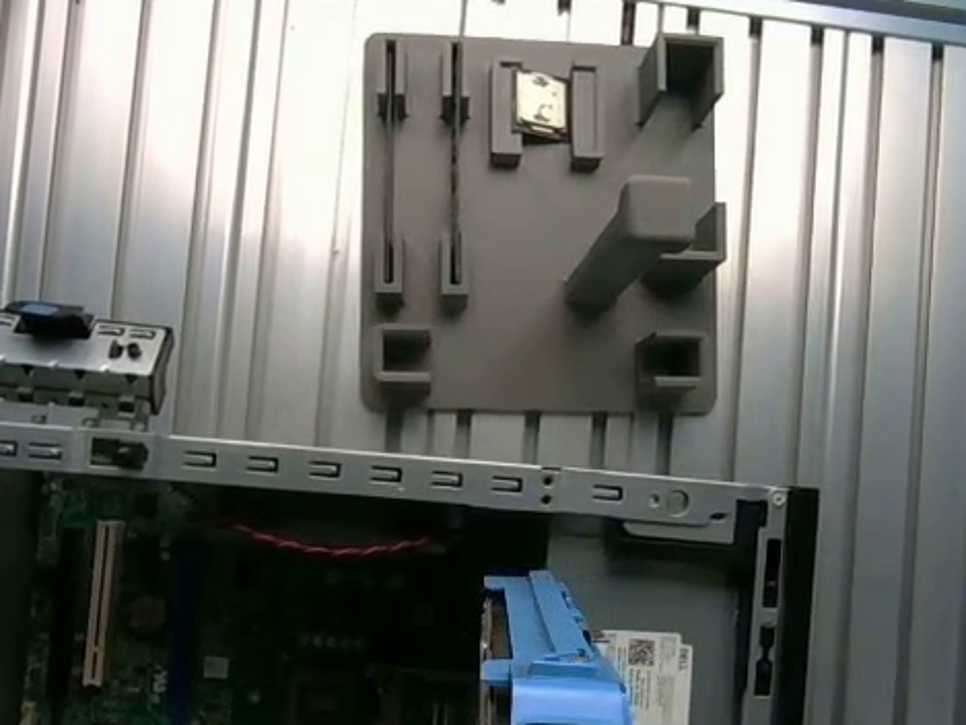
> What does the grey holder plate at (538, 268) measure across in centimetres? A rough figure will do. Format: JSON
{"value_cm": 20}
